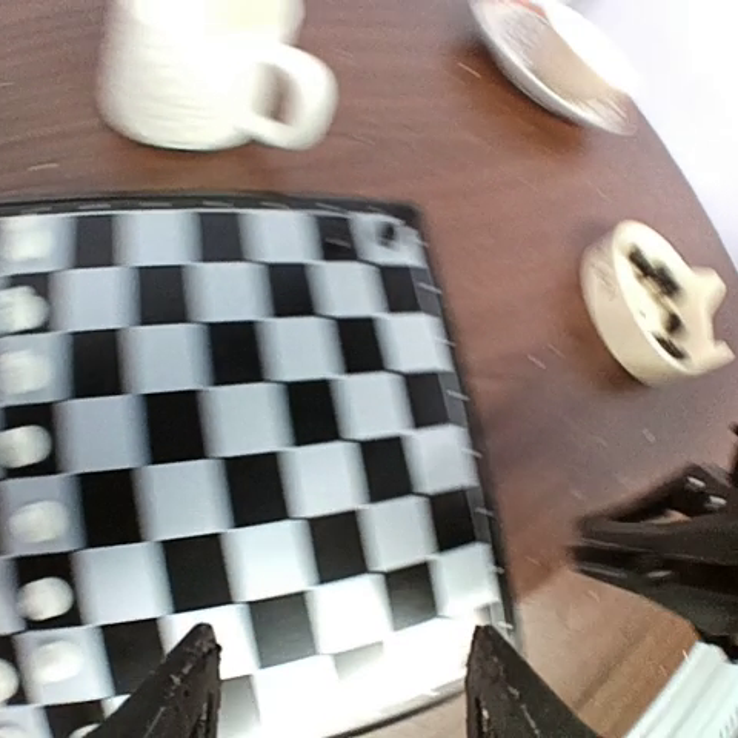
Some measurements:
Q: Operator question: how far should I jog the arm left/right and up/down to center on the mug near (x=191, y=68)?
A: 0.077 metres left; 0.140 metres up.
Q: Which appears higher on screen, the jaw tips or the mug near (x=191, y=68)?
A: The mug near (x=191, y=68).
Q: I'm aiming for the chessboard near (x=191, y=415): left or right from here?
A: Left.
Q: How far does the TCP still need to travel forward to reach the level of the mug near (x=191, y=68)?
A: 0.201 metres.
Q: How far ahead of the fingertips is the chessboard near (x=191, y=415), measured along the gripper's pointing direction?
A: 0.130 metres.
